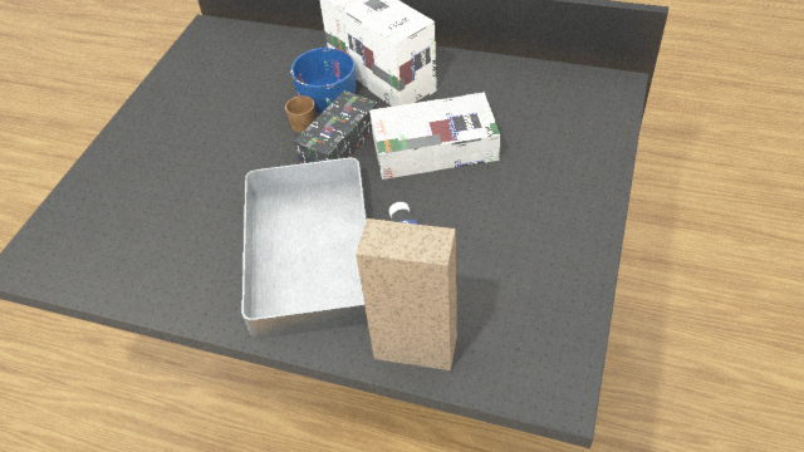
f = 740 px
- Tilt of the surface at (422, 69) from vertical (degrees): 0°
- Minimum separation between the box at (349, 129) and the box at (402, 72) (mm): 44mm
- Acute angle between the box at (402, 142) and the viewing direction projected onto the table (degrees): 85°
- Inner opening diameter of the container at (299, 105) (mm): 45mm
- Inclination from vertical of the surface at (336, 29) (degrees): 0°
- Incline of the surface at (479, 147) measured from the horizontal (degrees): 90°
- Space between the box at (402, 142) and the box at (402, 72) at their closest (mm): 46mm
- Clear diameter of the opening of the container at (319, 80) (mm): 105mm
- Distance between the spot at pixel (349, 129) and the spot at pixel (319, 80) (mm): 207mm
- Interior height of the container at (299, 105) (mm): 36mm
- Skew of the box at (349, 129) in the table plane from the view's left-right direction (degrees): 58°
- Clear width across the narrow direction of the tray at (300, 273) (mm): 172mm
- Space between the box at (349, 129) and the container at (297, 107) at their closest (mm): 25mm
